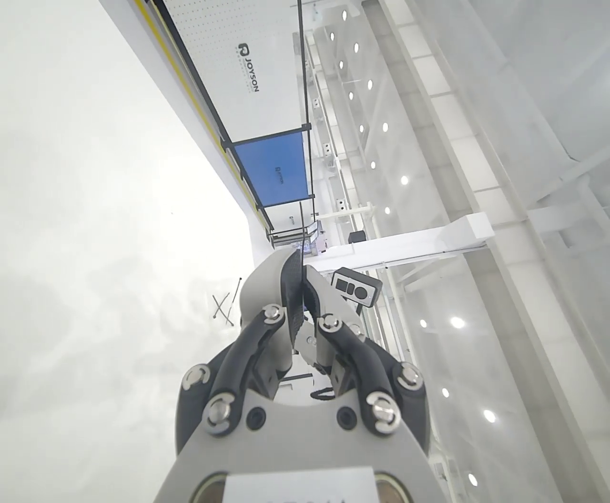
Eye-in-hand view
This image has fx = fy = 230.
* **pixel 344,166 or pixel 492,119 nearer camera:** pixel 492,119
* **pixel 72,348 to pixel 344,166 straight line (meters):** 7.0
* **which nearer pixel 72,348 vs pixel 332,256:** pixel 72,348
* **pixel 362,290 observed depth (meters):** 0.3
* **pixel 492,119–pixel 388,95 distance (meters):** 2.4
* **distance pixel 362,290 to pixel 332,256 (meters):** 3.8
* **pixel 503,155 depth estimate (meters):** 3.4
* **pixel 388,95 z-depth (meters):** 4.9
